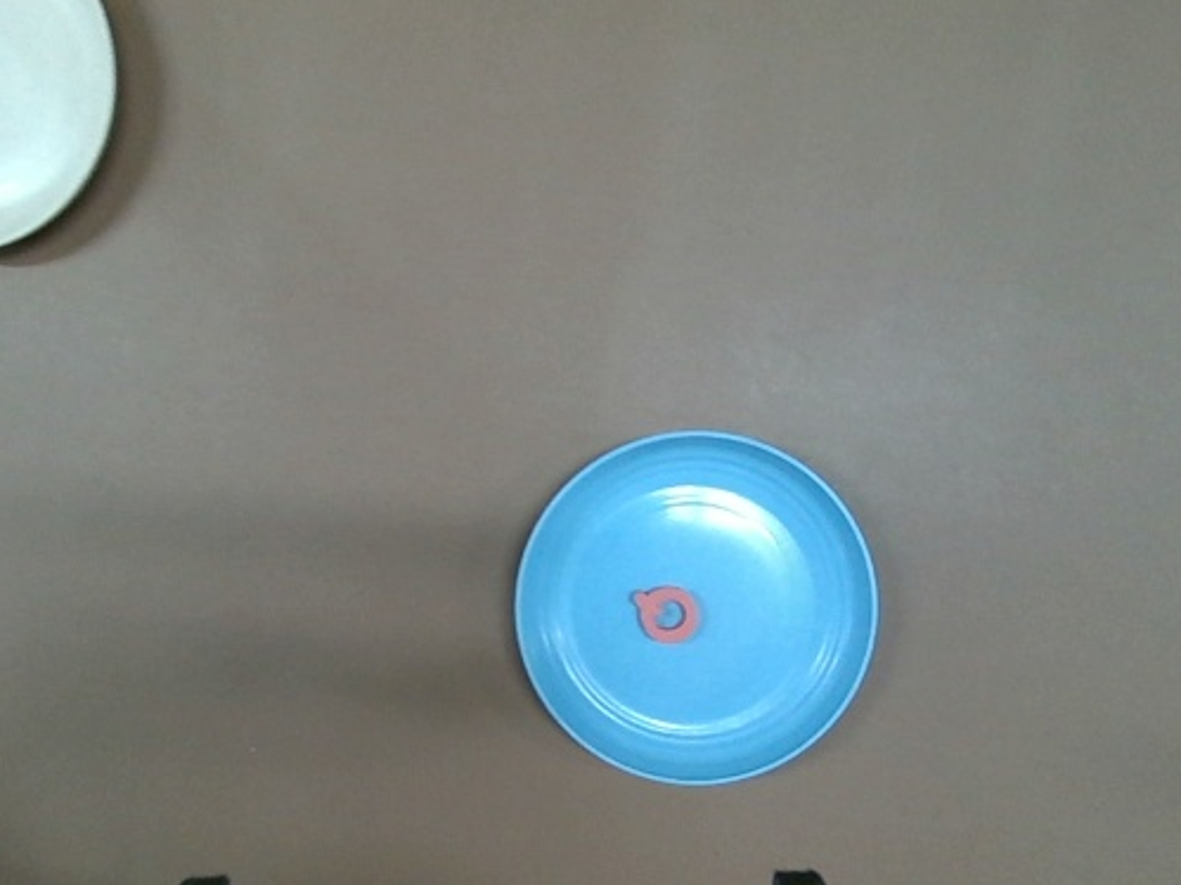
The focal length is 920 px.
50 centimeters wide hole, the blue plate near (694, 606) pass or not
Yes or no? Yes
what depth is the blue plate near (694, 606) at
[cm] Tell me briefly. Approximately 52.0 centimeters.
